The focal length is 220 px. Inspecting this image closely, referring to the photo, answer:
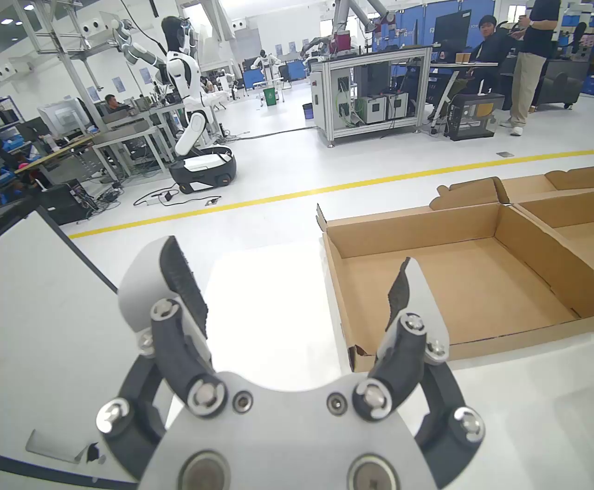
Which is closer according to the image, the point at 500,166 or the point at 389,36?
the point at 500,166

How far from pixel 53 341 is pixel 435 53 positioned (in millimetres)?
3961

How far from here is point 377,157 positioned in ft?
8.065

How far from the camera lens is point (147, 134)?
283.5 cm

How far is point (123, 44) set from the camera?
7.722 ft

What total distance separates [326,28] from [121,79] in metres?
5.051

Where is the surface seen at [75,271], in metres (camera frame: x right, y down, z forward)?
(-0.439, 0.048, 0.432)

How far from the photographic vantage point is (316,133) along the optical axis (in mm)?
3493

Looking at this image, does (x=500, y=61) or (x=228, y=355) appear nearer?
(x=228, y=355)

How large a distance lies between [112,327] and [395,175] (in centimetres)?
231.1

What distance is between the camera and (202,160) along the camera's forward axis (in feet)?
7.914

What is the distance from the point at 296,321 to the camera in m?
0.346

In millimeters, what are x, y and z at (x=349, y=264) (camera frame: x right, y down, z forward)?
(109, 30, 407)

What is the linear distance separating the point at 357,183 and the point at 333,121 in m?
1.246

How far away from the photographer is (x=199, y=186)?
2539mm

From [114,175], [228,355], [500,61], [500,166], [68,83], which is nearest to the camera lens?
[228,355]

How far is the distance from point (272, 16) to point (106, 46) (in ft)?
14.199

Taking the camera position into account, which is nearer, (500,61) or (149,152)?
(500,61)

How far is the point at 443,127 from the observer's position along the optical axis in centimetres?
267.2

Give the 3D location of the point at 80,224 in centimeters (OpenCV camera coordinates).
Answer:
(-246.7, -27.8, 249.5)

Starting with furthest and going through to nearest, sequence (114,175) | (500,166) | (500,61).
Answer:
(114,175) > (500,61) > (500,166)

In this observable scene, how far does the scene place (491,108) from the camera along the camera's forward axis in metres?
2.316

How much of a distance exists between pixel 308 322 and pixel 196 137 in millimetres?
2621
